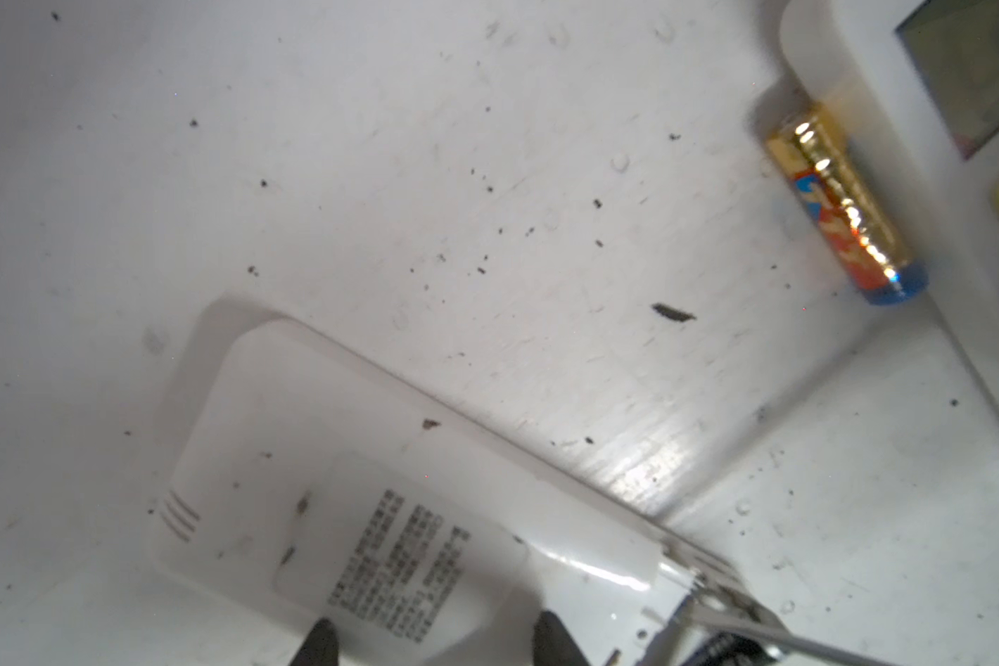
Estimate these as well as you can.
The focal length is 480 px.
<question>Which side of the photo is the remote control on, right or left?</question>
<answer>Left</answer>
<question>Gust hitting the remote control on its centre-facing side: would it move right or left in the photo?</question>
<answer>Left</answer>
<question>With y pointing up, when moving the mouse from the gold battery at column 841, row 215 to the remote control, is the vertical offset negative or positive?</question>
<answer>Negative</answer>
